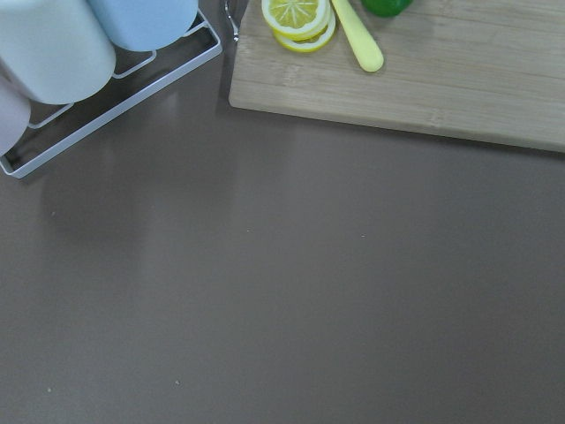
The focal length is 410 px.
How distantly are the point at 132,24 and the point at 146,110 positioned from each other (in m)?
0.106

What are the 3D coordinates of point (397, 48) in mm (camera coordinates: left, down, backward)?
(-102, -147, -364)

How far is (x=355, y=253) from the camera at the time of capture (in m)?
0.357

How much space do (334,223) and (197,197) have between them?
124 millimetres

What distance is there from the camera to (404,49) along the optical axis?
36.3cm

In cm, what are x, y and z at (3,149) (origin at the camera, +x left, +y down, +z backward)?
(19.3, -4.5, -28.2)

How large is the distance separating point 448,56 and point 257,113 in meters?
0.176

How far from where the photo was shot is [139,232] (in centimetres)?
36.4

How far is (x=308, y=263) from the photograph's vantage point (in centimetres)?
35.7

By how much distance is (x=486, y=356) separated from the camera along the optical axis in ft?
1.128

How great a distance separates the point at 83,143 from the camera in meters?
0.376

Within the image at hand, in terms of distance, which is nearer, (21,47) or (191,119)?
(21,47)

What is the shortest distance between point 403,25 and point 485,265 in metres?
0.223

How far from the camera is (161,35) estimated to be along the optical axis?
0.968 feet

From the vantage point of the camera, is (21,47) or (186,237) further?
(186,237)

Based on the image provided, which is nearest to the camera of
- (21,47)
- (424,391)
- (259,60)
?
(21,47)

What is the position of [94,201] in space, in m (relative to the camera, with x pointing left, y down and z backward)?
(0.169, -0.011, -0.369)

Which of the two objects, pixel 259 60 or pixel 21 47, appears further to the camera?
pixel 259 60

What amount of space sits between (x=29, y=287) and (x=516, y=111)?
453mm

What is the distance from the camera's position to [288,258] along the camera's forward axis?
0.358 meters

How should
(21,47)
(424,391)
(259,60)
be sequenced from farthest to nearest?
(259,60) → (424,391) → (21,47)

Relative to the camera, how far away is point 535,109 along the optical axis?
1.165 ft

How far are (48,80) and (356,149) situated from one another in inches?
9.65
